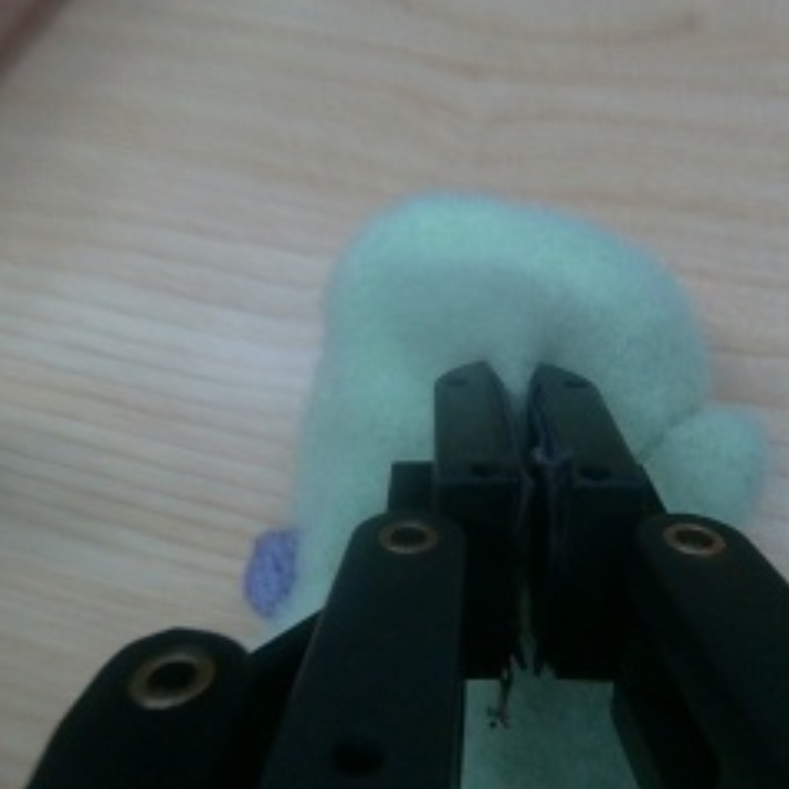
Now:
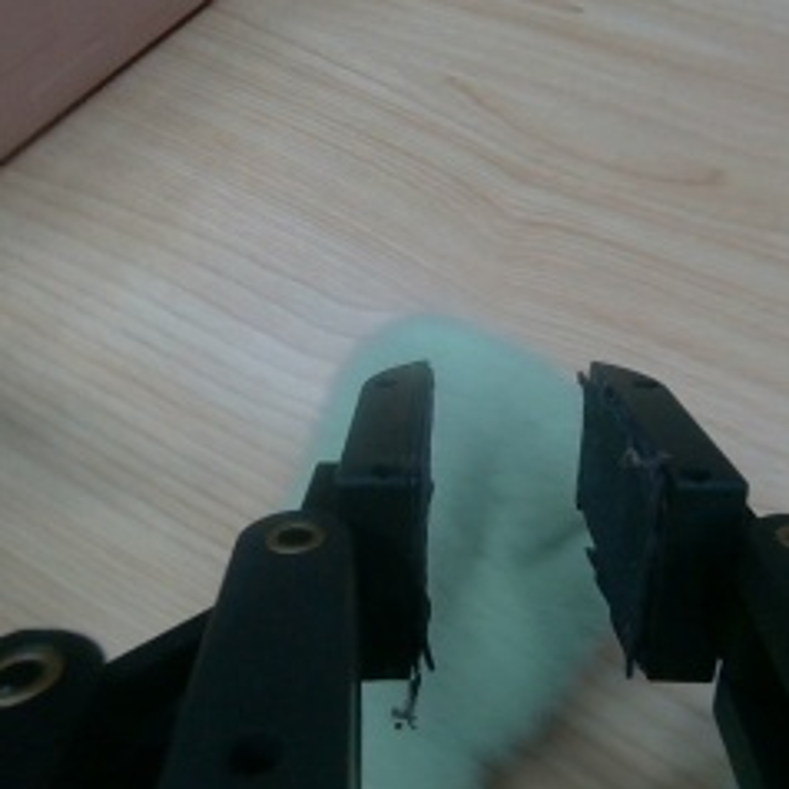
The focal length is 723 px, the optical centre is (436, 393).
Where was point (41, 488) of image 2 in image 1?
[10, 544]
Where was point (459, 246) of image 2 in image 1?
[425, 162]
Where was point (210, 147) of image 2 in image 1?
[118, 124]
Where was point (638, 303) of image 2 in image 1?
[643, 173]
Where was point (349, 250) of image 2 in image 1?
[302, 195]
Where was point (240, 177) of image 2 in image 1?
[159, 147]
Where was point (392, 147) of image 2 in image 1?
[323, 76]
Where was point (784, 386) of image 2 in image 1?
out of view
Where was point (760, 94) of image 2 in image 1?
out of view
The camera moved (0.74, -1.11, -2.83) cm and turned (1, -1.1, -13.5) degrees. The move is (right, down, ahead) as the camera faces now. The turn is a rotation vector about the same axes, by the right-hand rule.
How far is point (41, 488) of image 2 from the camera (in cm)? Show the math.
Match in image 1: (10, 544)
Lens distortion: small
Without the rotation = (10, 544) rotated by (-1, 1.1, 13.5) degrees = (3, 454)
Shift in x = 3 - 41 = -38 px
Pixels from centre = 3 - 436 = -433 px
Depth = (focal length * move right - pixels from centre * move ahead) / shift = (723 * 0.74 - (-433) * (-2.83)) / (-38) = (535.02 - 1225.39) / (-38) = -690.37 / (-38) = 18.2 cm
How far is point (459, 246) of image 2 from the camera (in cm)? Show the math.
Match in image 1: (425, 162)
Lens distortion: small
Without the rotation = (425, 162) rotated by (-1, 1.1, 13.5) degrees = (491, 181)
Shift in y = 181 - 246 = -65 px
Pixels from centre = 181 - 393 = -212 px
Depth = (focal length * move down - pixels from centre * move ahead) / shift = (723 * (-1.11) - (-212) * (-2.83)) / (-65) = (-802.53 - 599.96) / (-65) = -1402.49 / (-65) = 21.6 cm
